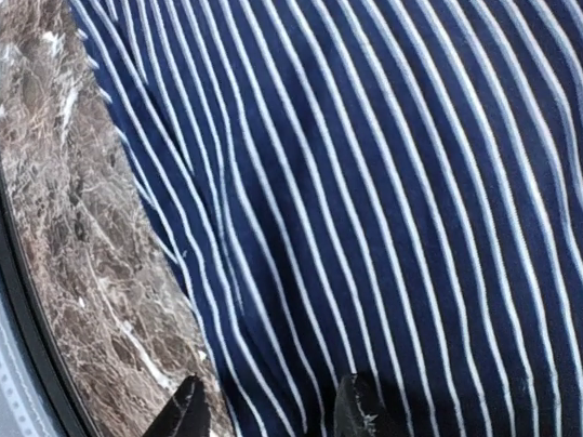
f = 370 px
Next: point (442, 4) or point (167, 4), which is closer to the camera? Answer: point (442, 4)
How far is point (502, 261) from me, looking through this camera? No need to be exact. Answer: 7 cm
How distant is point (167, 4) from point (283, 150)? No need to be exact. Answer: 7 cm
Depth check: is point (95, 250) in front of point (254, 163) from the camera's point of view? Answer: no
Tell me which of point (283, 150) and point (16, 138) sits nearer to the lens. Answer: point (283, 150)
